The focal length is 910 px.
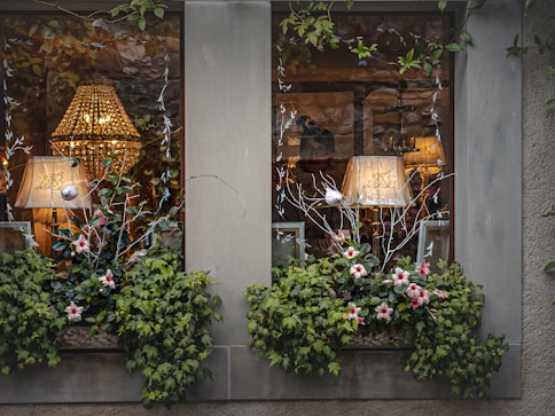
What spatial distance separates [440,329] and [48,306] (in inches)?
83.0

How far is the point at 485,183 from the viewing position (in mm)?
5118

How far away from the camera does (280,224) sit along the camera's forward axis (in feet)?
17.4

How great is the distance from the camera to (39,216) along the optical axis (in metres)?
5.17

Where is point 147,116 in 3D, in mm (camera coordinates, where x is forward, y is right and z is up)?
(5267, -759, 533)

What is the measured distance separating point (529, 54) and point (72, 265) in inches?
111

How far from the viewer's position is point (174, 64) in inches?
208

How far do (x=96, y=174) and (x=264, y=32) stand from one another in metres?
1.27

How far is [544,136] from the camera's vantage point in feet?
16.9

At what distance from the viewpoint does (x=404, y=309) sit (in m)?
4.93

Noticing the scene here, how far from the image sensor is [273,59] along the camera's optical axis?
5.31 metres

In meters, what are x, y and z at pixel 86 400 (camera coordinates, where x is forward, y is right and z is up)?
(4.89, -1.05, -1.05)

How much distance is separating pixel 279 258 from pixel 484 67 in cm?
157

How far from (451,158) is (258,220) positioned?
4.00 ft

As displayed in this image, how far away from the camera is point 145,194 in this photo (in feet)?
17.2

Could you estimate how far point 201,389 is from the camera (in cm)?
495

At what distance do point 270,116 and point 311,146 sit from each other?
0.35 m

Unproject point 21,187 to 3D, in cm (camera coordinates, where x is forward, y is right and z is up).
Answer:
(516, -148, 12)
